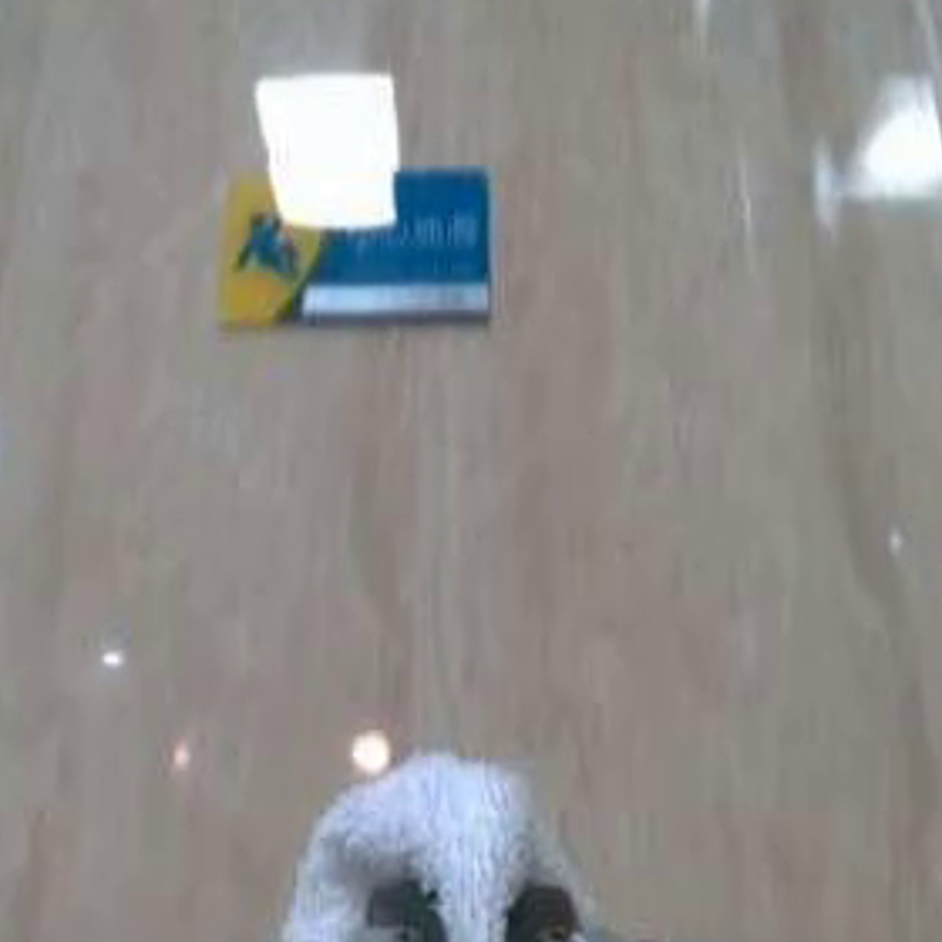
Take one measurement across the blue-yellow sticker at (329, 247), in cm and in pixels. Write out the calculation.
Real span ≈ 12.6 cm
Edge pixels: (225, 251), (490, 242)
Apparent span = √((490 − 225)² + (251 − 242)²) = 265 px
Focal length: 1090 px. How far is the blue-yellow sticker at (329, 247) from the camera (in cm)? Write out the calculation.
Distance from the camera = focal length × real span / apparent span = 1090 × 12.6 / 265 = 51.8 cm
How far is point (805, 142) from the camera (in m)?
0.524
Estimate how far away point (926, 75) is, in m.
0.535
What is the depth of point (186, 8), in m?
0.572
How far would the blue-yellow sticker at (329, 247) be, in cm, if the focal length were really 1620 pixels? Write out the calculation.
Distance from the camera = focal length × real span / apparent span = 1620 × 12.6 / 265 = 77.0 cm
